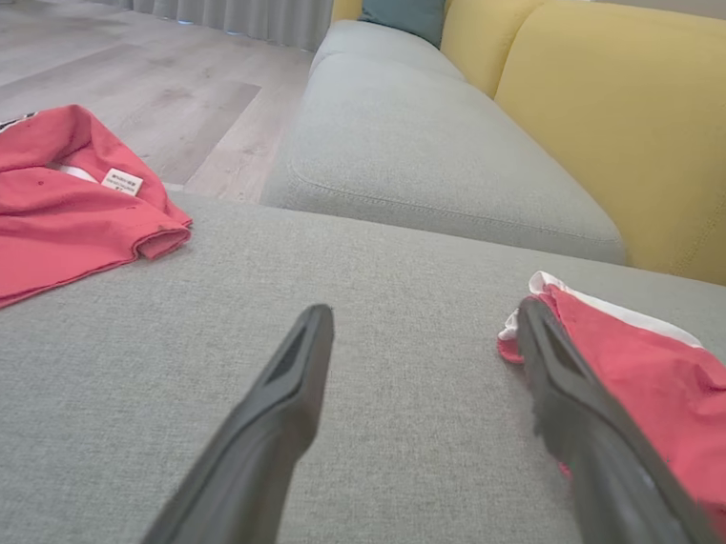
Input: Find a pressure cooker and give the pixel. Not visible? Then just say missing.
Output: missing
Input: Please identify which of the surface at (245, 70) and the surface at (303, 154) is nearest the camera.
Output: surface at (303, 154)
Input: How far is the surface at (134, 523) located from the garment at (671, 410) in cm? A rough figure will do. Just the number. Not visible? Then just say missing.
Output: 27
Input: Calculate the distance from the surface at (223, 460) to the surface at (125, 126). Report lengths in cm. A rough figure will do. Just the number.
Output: 174
